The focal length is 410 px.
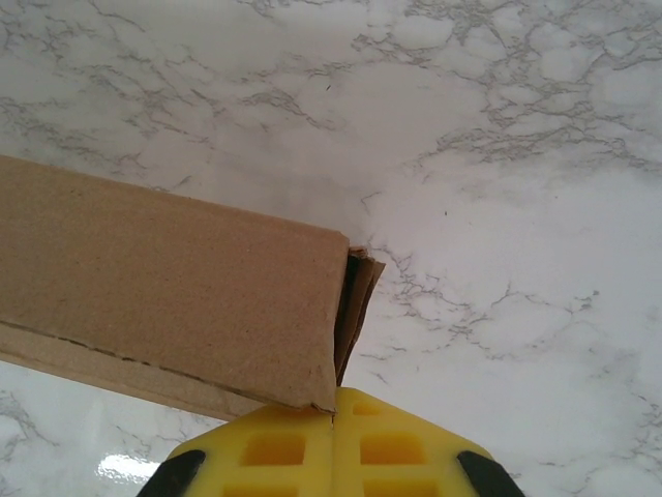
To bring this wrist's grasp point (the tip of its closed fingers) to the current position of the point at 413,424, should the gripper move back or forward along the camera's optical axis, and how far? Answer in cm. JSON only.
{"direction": "back", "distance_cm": 2.1}

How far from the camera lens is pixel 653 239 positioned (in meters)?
0.25

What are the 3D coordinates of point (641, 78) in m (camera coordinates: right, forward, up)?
(0.200, 0.260, 0.112)

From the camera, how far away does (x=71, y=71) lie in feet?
0.93

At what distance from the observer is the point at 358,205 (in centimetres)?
26.5

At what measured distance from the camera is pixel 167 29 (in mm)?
280

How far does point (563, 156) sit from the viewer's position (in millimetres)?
260

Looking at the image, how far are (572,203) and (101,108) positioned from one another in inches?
12.62

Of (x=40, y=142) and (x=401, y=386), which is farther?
(x=40, y=142)

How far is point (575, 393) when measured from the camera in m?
0.25

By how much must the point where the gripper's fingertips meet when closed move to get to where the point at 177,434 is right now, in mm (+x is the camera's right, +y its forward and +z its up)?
(-100, 169, -82)

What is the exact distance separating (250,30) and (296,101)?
6.0cm

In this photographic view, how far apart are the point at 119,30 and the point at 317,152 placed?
0.543 feet

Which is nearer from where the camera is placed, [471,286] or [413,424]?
[413,424]

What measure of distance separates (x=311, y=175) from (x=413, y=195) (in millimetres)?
67

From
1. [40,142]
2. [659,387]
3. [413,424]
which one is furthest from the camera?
[40,142]

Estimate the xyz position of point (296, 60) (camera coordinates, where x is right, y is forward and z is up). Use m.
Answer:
(-0.023, 0.273, 0.129)

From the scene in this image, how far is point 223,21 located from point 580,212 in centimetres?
26.9

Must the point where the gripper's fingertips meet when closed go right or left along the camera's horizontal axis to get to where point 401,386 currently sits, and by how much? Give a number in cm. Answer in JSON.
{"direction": "right", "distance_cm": 4.4}

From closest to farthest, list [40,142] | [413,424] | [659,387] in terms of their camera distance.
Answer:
[413,424], [659,387], [40,142]

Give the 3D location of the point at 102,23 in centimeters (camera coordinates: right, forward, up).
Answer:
(-16.0, 28.3, 16.0)

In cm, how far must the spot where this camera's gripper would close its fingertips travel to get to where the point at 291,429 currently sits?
2.4

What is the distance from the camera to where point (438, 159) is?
0.26m

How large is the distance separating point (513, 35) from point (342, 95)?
119 millimetres

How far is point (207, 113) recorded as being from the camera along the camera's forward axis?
0.28m

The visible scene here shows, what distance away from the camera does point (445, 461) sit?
0.06m

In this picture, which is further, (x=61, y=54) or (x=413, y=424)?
(x=61, y=54)
